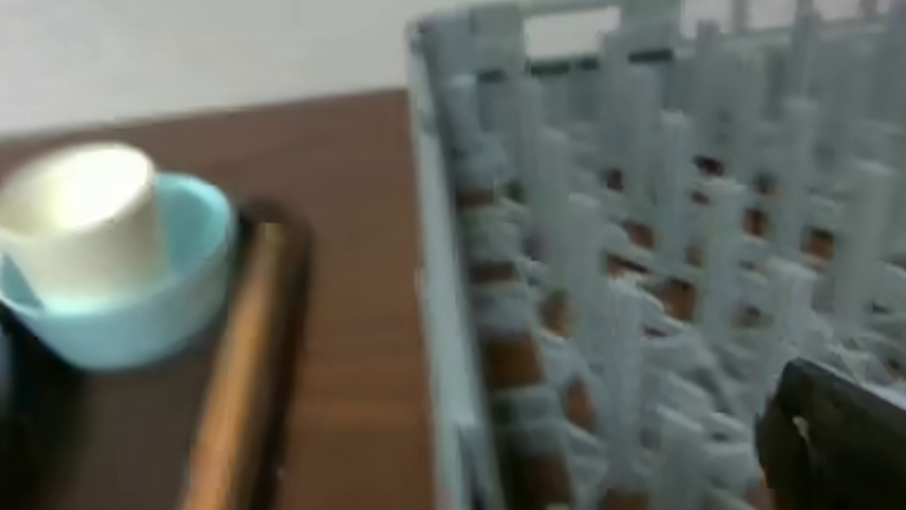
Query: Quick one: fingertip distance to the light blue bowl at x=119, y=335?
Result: 28.7 cm
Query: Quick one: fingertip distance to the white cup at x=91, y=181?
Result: 31.3 cm
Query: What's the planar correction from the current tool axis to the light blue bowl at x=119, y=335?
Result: 11.7 cm to the left, 15.1 cm down
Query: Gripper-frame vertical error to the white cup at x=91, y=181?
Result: 9.7 cm down
